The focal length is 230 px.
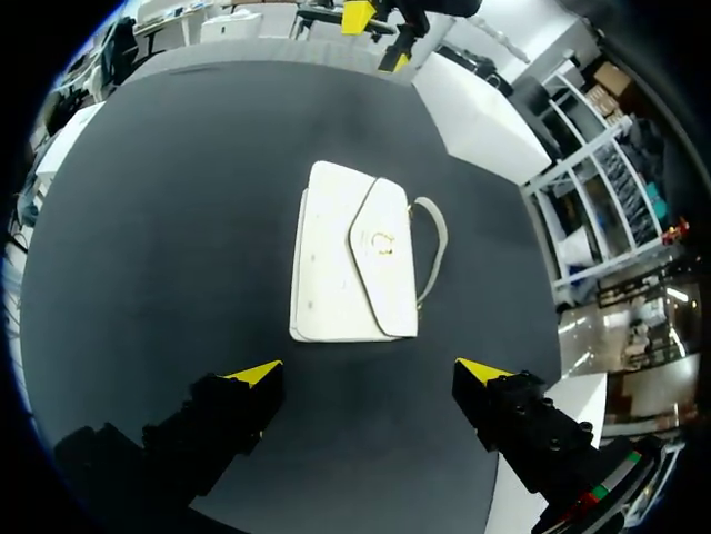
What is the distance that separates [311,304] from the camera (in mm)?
205

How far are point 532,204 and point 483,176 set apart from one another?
8.232 ft

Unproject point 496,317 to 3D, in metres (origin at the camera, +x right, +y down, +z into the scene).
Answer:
(0.227, 0.072, 0.370)

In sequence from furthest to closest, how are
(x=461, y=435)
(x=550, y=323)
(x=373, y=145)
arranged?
(x=550, y=323)
(x=373, y=145)
(x=461, y=435)

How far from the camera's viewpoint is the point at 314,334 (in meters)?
0.20

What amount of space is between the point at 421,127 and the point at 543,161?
0.36m

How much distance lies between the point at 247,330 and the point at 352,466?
205mm

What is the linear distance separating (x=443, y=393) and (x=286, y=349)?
21.9 cm

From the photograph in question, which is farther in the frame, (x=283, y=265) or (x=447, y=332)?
(x=447, y=332)

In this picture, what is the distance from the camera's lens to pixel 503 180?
546 mm

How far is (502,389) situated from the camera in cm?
6.9

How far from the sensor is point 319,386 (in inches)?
9.36

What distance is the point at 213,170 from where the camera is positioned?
0.851 ft

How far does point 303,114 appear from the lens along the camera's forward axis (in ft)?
1.15

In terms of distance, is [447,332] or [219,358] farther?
[447,332]

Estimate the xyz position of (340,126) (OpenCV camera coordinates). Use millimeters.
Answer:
(-51, -278, 371)

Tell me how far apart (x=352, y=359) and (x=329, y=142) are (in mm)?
335

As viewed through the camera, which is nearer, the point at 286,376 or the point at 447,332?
the point at 286,376

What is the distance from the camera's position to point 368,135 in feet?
1.27

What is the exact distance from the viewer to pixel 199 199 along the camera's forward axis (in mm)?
242

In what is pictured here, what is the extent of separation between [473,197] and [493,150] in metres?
0.15

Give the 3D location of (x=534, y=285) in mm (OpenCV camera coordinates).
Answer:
(395, 20, 456)

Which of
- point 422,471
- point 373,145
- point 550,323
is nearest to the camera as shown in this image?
point 422,471
